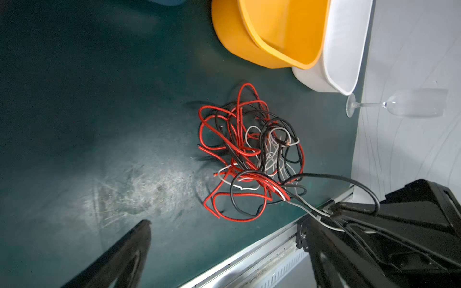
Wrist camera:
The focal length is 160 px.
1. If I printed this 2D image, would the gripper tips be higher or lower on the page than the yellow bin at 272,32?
The gripper tips are lower in the 2D image.
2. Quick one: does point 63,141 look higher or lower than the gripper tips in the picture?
Point 63,141 is higher in the picture.
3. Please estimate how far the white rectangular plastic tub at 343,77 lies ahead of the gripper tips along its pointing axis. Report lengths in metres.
The white rectangular plastic tub at 343,77 is 0.301 m ahead.
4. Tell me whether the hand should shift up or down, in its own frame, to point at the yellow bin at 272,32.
To aim directly at the yellow bin at 272,32, the end effector must shift, in its own frame, up.
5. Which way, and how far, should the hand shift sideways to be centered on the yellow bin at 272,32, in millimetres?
From here, 70 mm to the right.
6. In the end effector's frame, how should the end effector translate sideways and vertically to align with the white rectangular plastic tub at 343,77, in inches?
Aligning the claw with the white rectangular plastic tub at 343,77 in the tool frame takes 9.7 in to the right and 1.7 in up.
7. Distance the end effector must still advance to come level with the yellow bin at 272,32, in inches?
The yellow bin at 272,32 is 9.2 in ahead.
